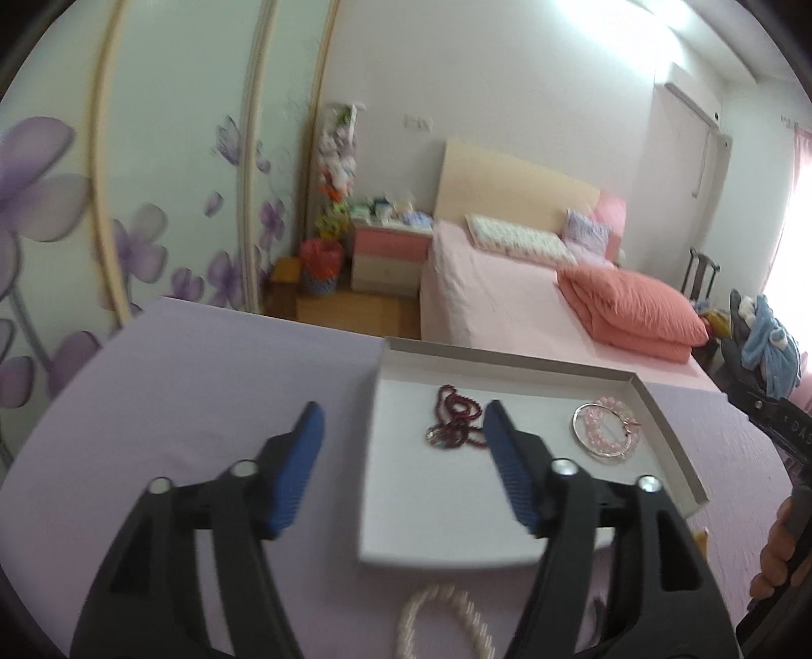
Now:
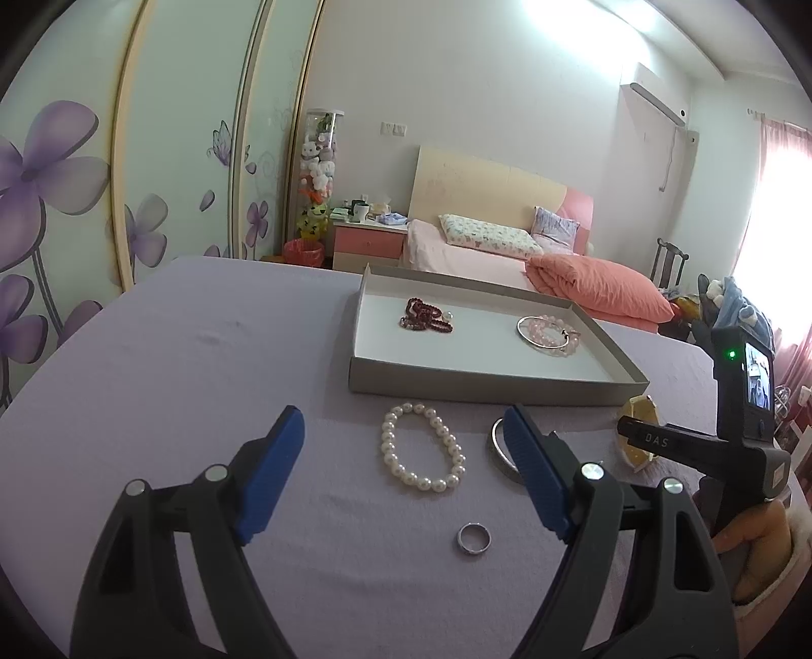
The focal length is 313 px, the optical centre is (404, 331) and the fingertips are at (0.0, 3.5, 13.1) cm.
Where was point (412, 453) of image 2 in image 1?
[434, 651]
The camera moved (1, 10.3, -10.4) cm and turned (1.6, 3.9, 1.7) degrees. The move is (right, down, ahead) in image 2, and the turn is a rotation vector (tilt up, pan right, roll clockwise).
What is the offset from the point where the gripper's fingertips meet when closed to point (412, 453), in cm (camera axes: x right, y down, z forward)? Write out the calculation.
Same point in image 1: (434, 651)
Lens distortion: too large to triangulate
Depth by eye ≈ 20.5 cm
Right of the camera ≈ 0.6 cm
Down from the camera ≈ 8.5 cm
Offset = (right, down, depth) - fingertips = (0.6, 8.5, 20.5) - (0.0, 3.5, 13.1) = (0.6, 5.0, 7.4) cm
Between the fingers? no
